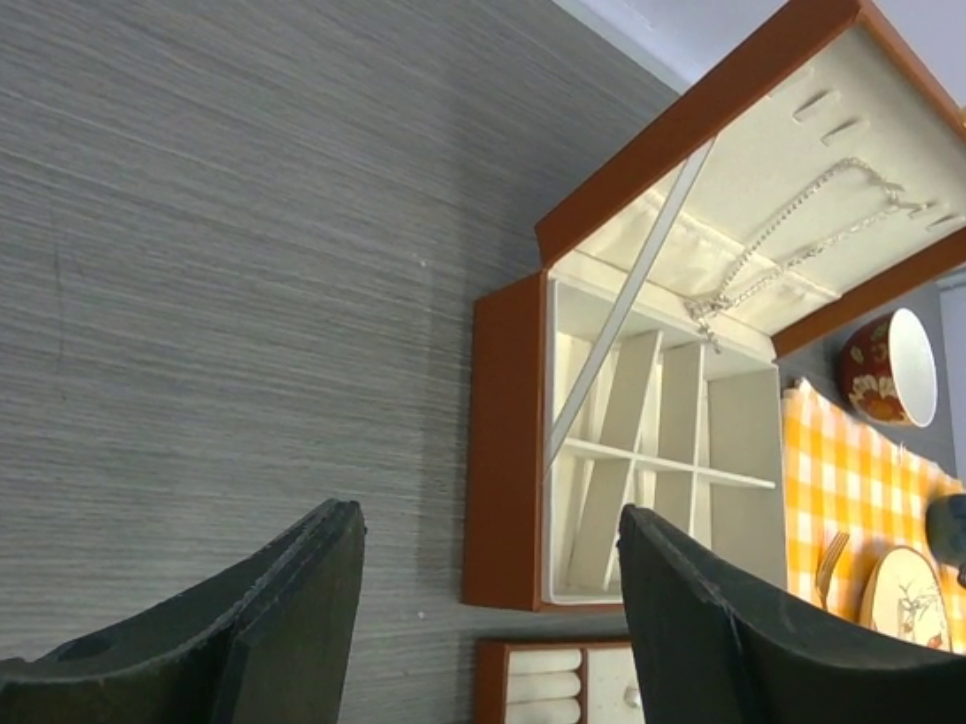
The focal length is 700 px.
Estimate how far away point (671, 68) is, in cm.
59.4
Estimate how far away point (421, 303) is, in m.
0.376
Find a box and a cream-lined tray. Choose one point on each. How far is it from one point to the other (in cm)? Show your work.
Box: pixel (814, 181), depth ≈ 35.0 cm
Cream-lined tray: pixel (544, 694), depth ≈ 37.1 cm
Gap in the image plane ≈ 30.0 cm
Depth gap = 37.1 − 35.0 = 2.1 cm
Distance = √(gap in the image plane² + depth gap²) = √(30.0² + 2.1²) = 30.1 cm
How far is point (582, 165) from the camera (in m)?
0.480
